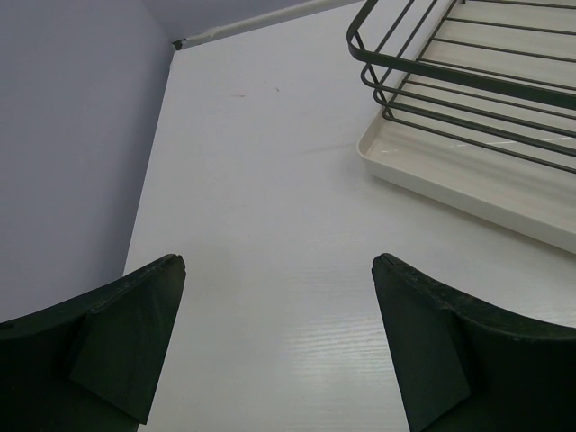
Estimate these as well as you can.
The surface at (148, 280) sits 11 centimetres from the camera.
In this photo, of the surface at (55, 273) and the surface at (162, 72), the more distant one is the surface at (162, 72).
The camera depth at the surface at (228, 54) is 52 centimetres.
Of the two, the surface at (45, 135) and the surface at (528, 169), the one nearest the camera is the surface at (528, 169).
